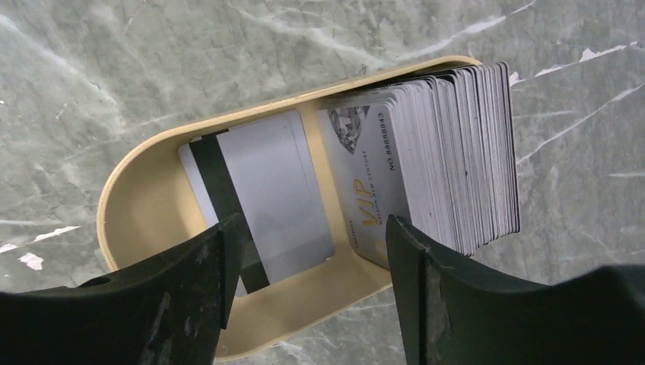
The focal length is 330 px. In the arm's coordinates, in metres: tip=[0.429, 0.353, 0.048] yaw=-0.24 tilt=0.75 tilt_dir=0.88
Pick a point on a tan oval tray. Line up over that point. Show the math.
Tan oval tray: at (148, 216)
Where the gripper would land: (294, 202)
Offset right in the picture ≈ -0.072 m
Offset up in the picture ≈ 0.002 m
Picture right, in the arm's axes = (cos(yaw), sin(yaw)) = (cos(-0.24), sin(-0.24)) = (0.971, -0.238)
Picture up, in the arm's axes = (-sin(yaw), cos(yaw)) = (0.238, 0.971)
Move = offset right * picture right + offset up * picture up = -0.072 * (0.971, -0.238) + 0.002 * (0.238, 0.971) = (-0.069, 0.019) m
New position = tip + move = (0.429, 0.353) + (-0.069, 0.019) = (0.360, 0.372) m
Distance to move = sqrt((-0.069)^2 + 0.019^2) = 0.072 m
Lined up to begin with (within 0.02 m)? 0.072 >= 0.02, so no
